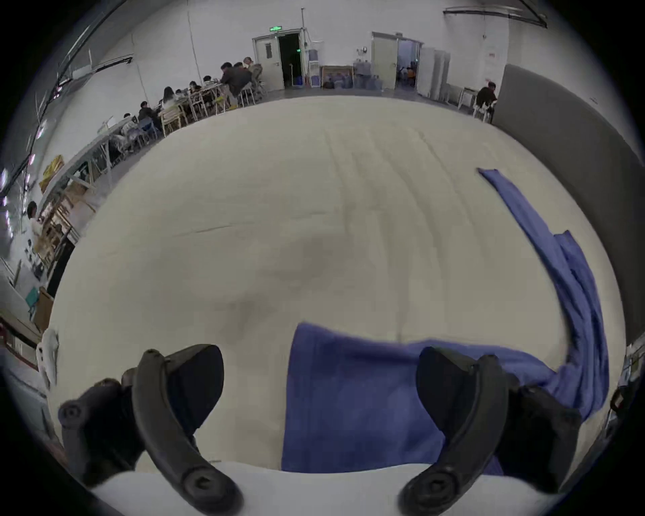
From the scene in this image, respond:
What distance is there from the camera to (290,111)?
0.50 m

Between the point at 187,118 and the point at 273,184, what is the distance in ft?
18.39

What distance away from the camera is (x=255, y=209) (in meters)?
0.24

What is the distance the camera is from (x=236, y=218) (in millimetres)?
235

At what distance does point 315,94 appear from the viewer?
138.59 inches

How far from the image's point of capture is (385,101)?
59.6 centimetres

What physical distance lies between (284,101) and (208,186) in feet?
2.24

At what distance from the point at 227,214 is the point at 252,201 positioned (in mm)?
40

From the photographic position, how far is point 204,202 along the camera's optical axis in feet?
0.83

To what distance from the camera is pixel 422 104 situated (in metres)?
0.65

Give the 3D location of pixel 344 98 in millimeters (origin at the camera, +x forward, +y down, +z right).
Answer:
(624, -688, 95)

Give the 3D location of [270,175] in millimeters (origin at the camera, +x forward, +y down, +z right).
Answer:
(272, -129, -81)

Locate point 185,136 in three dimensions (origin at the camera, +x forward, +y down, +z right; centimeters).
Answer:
(52.3, -48.3, -54.2)

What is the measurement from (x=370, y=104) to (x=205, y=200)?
2.128 ft

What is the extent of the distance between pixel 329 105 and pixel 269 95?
5455 millimetres

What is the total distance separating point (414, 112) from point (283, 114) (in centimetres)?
45.7

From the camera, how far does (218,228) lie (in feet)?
0.75

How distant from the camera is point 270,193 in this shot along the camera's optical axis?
9.97 inches
